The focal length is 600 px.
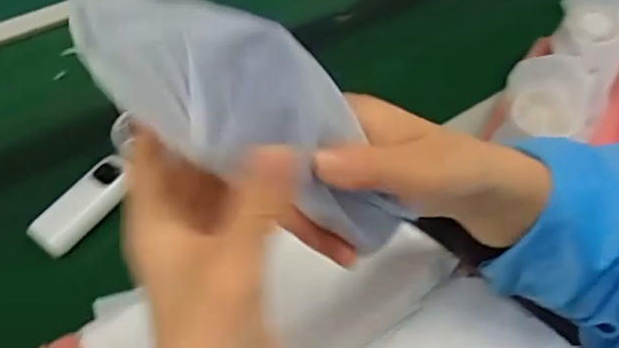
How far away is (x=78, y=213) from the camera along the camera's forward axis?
0.491 metres

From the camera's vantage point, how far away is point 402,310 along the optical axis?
1.414 feet

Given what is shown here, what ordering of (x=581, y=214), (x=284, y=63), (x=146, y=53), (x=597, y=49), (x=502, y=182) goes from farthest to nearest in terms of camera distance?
(x=597, y=49) → (x=581, y=214) → (x=502, y=182) → (x=284, y=63) → (x=146, y=53)

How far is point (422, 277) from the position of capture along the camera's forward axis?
445 millimetres

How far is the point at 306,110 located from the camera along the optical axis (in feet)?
0.814

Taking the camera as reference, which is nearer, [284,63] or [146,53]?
[146,53]

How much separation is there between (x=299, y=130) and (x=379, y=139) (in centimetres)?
5.5

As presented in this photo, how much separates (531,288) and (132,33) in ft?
1.041

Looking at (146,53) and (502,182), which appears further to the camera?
(502,182)

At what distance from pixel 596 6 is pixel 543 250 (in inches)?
13.93

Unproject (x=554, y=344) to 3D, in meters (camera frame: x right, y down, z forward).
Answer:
(0.162, 0.112, 0.430)

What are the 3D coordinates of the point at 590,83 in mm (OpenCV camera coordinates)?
(237, -80, 528)

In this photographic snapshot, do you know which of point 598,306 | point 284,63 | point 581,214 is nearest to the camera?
point 284,63

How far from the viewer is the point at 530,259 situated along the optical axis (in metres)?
0.383

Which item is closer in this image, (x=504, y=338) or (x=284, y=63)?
(x=284, y=63)

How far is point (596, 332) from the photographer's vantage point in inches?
16.55

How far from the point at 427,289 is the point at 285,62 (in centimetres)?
25.9

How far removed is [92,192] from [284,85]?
12.53 inches

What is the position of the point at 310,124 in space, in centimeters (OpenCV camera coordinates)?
(0.0, -2.2, 25.2)

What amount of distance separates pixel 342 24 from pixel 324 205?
1.640 feet

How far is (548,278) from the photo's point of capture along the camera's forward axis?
39.0 centimetres

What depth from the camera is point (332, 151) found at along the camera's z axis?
0.880 ft

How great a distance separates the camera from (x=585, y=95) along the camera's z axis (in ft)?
1.712
